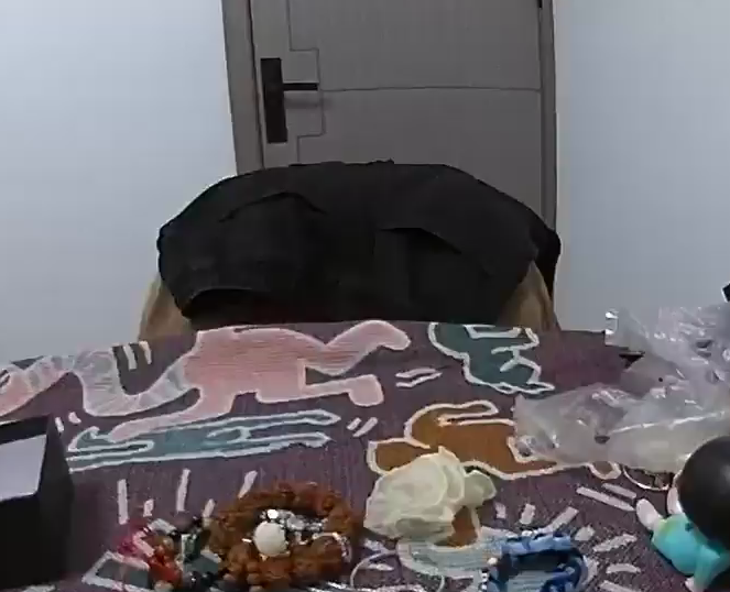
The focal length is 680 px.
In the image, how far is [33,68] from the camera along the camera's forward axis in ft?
5.49

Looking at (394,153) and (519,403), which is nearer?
(519,403)

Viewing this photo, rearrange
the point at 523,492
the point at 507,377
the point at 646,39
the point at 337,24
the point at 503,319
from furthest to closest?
the point at 337,24 → the point at 646,39 → the point at 503,319 → the point at 507,377 → the point at 523,492

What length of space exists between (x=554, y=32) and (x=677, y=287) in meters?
0.90

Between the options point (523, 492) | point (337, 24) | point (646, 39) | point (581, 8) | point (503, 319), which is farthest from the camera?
point (337, 24)

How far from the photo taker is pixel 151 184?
181.1 cm

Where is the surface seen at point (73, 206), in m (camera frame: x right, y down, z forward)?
(-0.807, -0.286, 1.790)

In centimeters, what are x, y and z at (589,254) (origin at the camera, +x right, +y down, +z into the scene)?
(58.8, -12.8, 173.3)

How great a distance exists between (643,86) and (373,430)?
1.19m

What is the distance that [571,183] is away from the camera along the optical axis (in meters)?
1.82

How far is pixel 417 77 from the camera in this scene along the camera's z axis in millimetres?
1816

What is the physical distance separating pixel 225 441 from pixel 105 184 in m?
1.49

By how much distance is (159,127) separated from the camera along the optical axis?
1771mm

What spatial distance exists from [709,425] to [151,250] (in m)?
1.71

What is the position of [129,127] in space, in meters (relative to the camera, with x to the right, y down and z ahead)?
(-0.629, -0.491, 1.760)

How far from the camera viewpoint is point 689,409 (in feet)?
1.26

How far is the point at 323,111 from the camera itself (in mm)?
1811

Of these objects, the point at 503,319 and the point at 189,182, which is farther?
the point at 189,182

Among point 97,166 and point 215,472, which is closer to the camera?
point 215,472

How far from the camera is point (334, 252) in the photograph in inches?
33.72

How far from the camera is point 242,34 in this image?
172.3 cm

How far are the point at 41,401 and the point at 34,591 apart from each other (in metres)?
0.30

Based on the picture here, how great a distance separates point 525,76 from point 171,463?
168.4cm
